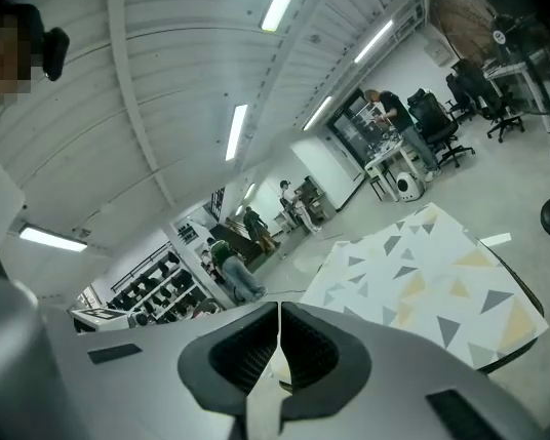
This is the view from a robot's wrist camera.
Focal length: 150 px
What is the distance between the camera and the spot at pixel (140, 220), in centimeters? 299.7 cm
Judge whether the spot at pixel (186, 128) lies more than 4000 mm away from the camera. no
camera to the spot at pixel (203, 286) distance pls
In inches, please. 135.0 in
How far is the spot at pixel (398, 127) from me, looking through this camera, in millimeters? 1799 mm
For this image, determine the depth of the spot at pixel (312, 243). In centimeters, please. 380.2 cm
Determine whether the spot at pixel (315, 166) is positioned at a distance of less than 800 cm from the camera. yes
